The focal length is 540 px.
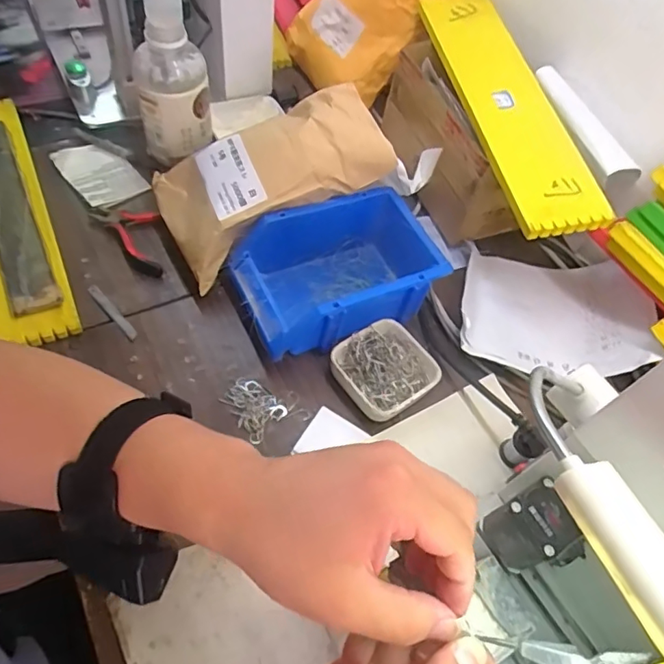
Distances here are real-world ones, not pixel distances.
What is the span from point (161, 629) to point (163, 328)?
0.835ft

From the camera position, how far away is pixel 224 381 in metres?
0.487

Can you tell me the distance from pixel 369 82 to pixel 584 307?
396mm

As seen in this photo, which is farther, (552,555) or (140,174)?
(140,174)

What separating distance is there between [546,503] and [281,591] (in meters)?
0.191

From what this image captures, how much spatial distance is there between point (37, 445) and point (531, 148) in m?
0.475

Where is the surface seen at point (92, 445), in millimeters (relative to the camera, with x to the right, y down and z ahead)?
(-132, 62, 296)

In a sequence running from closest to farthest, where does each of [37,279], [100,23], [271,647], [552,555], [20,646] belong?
[552,555]
[271,647]
[20,646]
[37,279]
[100,23]

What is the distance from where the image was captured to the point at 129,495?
29.1 cm

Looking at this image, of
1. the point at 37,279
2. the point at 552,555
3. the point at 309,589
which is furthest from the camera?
the point at 37,279

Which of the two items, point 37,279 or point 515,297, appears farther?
point 515,297

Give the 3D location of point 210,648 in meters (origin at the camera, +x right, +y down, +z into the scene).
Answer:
(-0.086, 0.223, 0.379)

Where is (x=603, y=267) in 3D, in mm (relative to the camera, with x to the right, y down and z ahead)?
(293, -70, 580)

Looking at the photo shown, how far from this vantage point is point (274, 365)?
49.8 cm

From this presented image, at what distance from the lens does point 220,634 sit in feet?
1.262

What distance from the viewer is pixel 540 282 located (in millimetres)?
589

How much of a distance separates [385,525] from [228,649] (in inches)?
8.49

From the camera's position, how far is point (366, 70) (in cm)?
70.7

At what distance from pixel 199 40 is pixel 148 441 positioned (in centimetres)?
57.3

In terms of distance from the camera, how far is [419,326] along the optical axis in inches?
22.45

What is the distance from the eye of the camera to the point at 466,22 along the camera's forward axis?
23.85 inches

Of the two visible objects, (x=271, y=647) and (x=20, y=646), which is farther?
(x=20, y=646)

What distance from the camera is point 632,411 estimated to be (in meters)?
0.251
